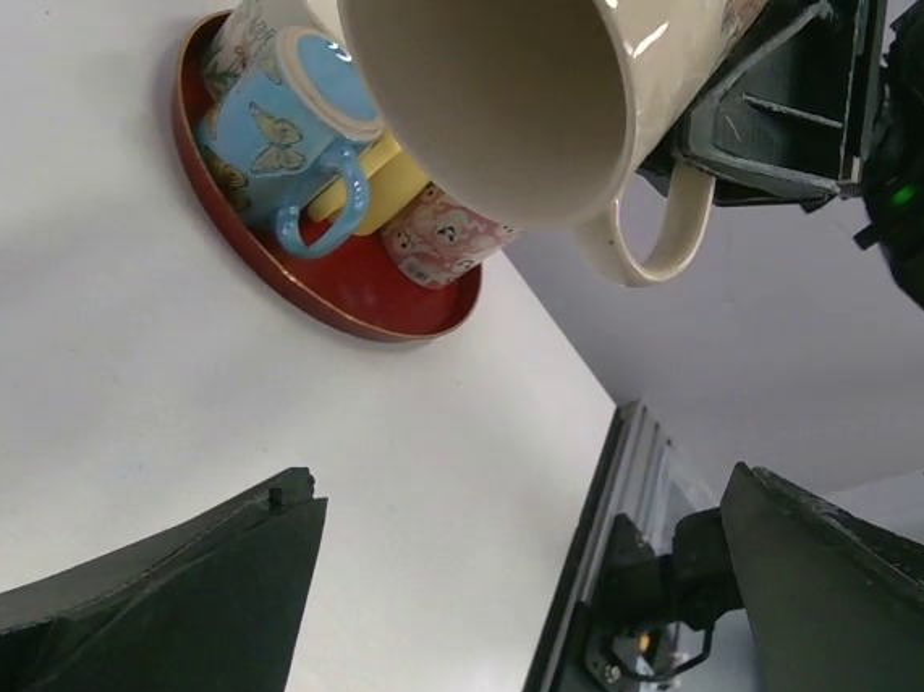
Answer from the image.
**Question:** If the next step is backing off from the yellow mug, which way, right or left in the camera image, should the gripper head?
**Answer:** right

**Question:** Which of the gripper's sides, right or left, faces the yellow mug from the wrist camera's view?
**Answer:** left

